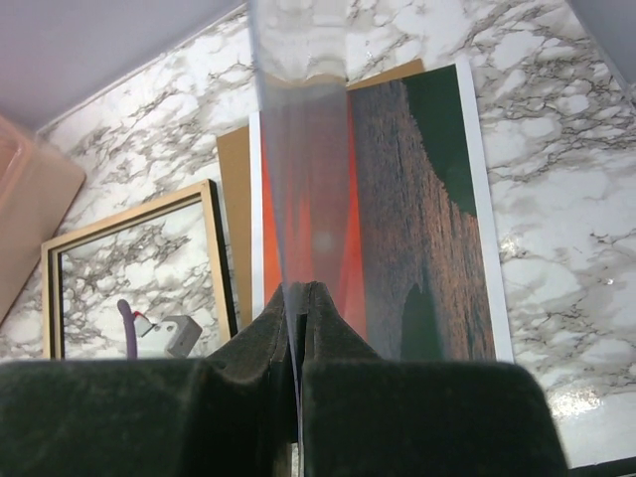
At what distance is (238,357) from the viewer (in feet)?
0.259

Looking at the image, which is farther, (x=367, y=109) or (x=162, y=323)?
(x=367, y=109)

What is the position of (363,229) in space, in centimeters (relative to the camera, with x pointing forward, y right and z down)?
(47.4, 5.2, -1.4)

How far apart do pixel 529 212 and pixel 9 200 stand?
0.694 m

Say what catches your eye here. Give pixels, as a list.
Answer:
- clear sheet [303, 169]

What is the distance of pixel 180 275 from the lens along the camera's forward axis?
0.559 m

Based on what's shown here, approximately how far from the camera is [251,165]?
0.544m

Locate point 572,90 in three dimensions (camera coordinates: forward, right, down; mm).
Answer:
(424, 278, -165)

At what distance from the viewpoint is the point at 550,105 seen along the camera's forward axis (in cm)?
42.9

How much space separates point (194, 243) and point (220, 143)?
152mm

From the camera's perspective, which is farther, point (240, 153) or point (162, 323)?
point (240, 153)

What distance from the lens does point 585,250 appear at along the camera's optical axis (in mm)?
393

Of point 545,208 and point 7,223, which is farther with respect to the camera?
point 7,223

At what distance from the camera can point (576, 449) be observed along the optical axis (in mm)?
367

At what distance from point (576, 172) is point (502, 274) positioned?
0.133 m

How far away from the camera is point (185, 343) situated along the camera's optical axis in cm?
38.7

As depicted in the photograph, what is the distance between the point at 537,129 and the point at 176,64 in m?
0.549

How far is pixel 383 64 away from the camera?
50.9cm
